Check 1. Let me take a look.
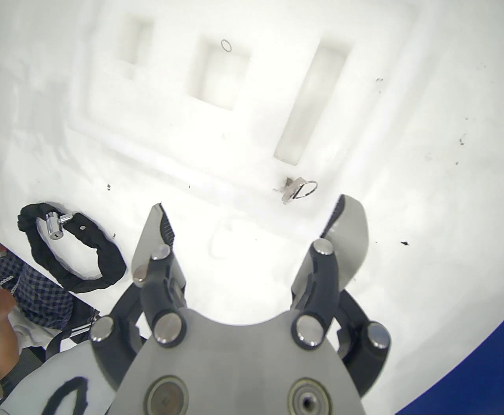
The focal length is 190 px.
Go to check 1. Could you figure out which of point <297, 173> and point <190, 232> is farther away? point <190, 232>
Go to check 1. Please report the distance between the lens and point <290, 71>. around 5.7 in
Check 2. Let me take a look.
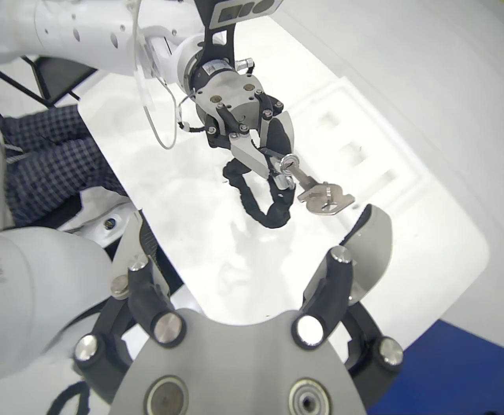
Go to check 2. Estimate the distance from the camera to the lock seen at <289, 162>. around 6.4 in
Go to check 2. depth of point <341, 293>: around 2.7 in
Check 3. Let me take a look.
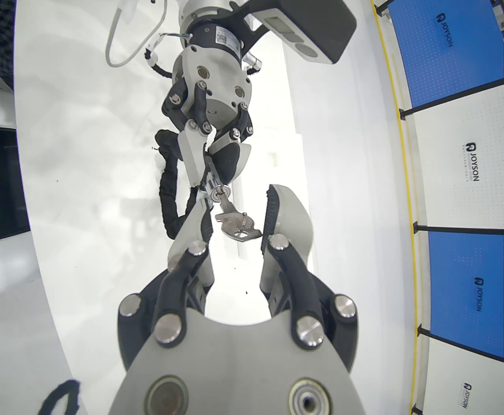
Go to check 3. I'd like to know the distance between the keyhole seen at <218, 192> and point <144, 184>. around 10.9 in
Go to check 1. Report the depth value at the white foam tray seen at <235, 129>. around 6.7 in
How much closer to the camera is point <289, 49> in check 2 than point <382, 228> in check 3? 60.4 in
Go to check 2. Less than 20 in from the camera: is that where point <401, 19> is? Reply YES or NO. NO
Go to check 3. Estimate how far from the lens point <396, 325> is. around 83.0 in
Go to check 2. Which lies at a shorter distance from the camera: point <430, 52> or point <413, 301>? point <413, 301>
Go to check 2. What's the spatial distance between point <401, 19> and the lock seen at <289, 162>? around 78.7 in
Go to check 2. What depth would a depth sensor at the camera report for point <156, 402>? around 1.7 in
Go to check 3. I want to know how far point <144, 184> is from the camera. around 14.2 in
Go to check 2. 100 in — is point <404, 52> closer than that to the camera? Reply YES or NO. YES
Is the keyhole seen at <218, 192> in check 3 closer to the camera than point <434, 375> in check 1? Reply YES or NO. YES
